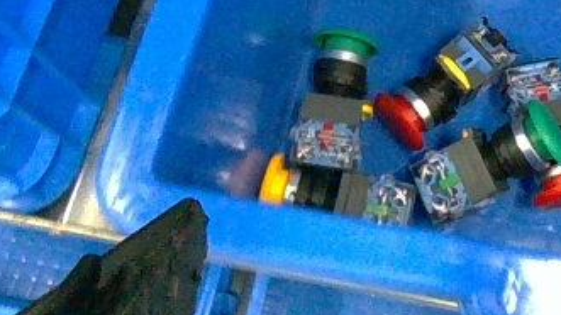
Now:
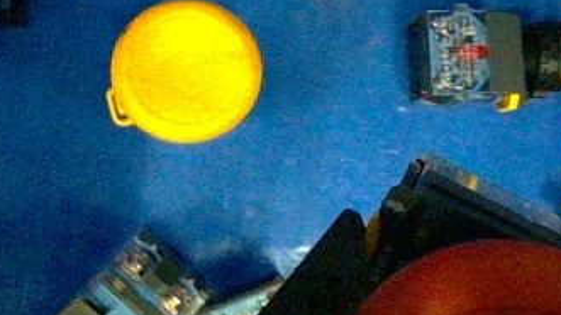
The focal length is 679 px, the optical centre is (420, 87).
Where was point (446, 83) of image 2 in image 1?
out of view
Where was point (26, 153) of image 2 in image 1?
out of view
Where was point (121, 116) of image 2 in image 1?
out of view
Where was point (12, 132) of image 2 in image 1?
out of view
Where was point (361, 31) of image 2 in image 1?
out of view
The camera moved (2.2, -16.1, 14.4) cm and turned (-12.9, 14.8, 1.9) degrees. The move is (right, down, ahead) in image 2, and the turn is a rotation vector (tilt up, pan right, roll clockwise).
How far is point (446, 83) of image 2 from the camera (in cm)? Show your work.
Same point in image 1: out of view, so can't triangulate
Depth by eye ≈ 24.2 cm
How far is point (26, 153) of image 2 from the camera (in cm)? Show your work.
Same point in image 1: out of view, so can't triangulate
Depth by eye ≈ 21.9 cm
